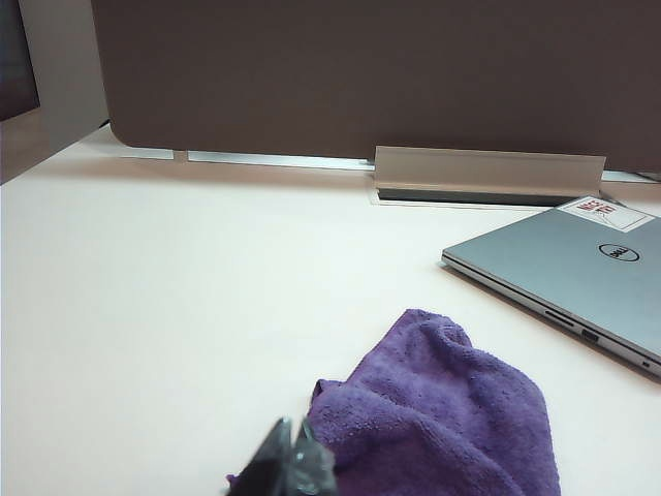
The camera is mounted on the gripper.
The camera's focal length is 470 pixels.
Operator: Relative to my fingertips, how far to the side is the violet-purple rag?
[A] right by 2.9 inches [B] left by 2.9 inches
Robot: A
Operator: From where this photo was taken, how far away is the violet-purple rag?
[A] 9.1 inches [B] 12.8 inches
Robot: B
